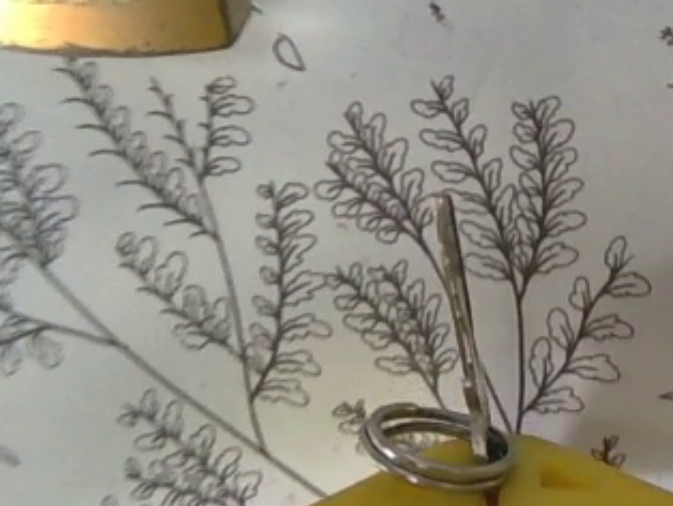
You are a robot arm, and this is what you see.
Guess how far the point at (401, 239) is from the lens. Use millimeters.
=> Around 94 millimetres
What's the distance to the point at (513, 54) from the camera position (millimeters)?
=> Around 86 millimetres
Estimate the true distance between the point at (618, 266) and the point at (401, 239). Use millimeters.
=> Around 24 millimetres
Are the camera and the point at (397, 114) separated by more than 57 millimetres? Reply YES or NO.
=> YES
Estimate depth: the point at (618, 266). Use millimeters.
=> Around 90 millimetres
